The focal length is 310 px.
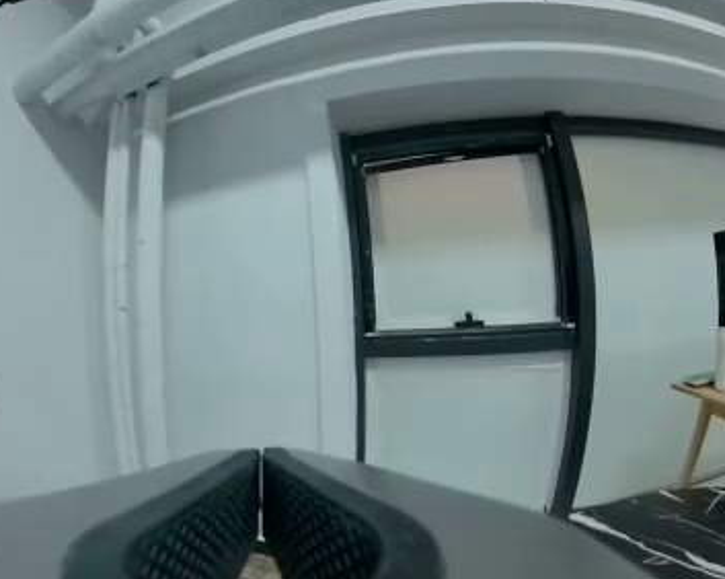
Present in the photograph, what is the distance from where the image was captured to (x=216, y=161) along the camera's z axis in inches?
42.51

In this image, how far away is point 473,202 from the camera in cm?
132.0

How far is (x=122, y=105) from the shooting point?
2.908ft

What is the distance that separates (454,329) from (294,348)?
2.158 ft

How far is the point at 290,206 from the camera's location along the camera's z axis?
1049mm

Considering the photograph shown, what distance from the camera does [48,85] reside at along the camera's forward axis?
0.646m

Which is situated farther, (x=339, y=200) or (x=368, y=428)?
(x=368, y=428)

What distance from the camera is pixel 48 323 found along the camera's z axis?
0.789 metres

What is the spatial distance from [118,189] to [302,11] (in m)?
0.905

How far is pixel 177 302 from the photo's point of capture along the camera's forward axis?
3.505 ft

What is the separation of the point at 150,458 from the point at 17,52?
1.803m

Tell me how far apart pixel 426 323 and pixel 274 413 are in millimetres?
709

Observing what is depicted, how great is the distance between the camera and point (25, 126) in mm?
668

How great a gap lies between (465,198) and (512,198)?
0.204 metres

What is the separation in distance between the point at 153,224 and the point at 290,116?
2.148 feet

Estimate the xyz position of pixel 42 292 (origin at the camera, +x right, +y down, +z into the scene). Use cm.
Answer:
(-121.6, 0.6, 77.1)

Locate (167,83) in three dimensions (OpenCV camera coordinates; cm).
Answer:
(-70.9, -84.9, 92.3)

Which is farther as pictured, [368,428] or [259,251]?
[368,428]

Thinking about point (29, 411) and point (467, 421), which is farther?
point (467, 421)

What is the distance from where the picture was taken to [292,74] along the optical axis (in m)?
1.065

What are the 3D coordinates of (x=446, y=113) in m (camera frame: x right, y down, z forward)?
(0.379, -0.711, 1.234)
